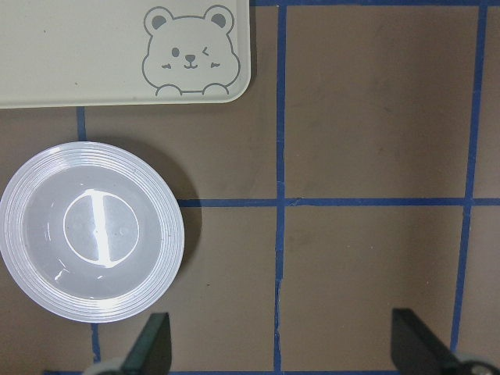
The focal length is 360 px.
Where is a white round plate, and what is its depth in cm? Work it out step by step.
Location: (91, 231)
Edge pixels: (92, 142), (92, 322)
Apparent size = 322 - 142 = 180 px
Real size: about 22.5 cm
Depth = focal length * real size / apparent size = 360 * 22.5 / 180 = 45.0 cm
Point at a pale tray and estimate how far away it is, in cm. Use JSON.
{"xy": [77, 54], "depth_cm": 42.8}
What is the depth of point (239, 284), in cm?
47.7
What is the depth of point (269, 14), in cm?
42.3
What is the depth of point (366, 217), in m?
0.463
